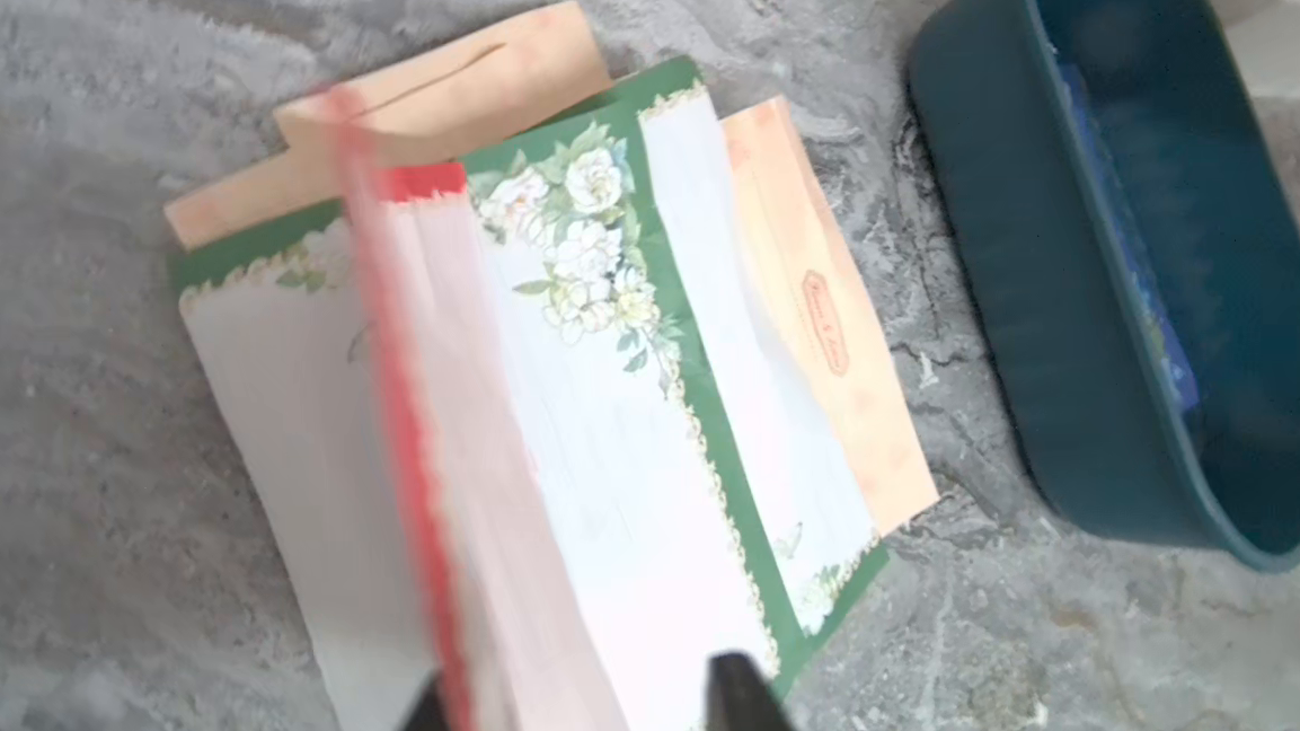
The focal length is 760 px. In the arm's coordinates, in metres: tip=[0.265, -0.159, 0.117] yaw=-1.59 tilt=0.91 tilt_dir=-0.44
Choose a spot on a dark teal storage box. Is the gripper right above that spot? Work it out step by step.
Dark teal storage box: pixel (1246, 481)
Going straight down, the gripper lands at: (398, 624)
Gap right in the image ≈ 0.348 m
Gap up in the image ≈ 0.039 m
Image right, in the arm's axes = (cos(yaw), sin(yaw)) = (cos(-1.59), sin(-1.59)) = (-0.019, -1.000)
Image up, in the arm's axes = (-sin(yaw), cos(yaw)) = (1.000, -0.019)
Move = gap right × image right + gap up × image up = 0.348 × (-0.019, -1.000) + 0.039 × (1.000, -0.019) = (0.032, -0.349) m
Goal = tip + move = (0.265, -0.159) + (0.032, -0.349) = (0.297, -0.508) m
Distance to move = √(0.032² + (-0.349)²) = 0.350 m
Lined up (within 0.02 m)? 0.350 ≥ 0.02, so no
